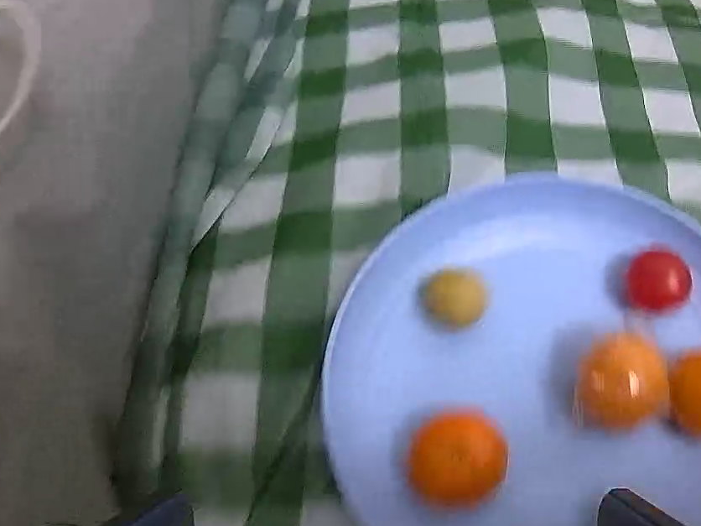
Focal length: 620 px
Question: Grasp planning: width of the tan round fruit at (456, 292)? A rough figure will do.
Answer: 3 cm

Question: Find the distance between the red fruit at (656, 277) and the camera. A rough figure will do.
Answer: 25 cm

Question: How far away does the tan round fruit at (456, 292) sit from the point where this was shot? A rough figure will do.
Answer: 26 cm

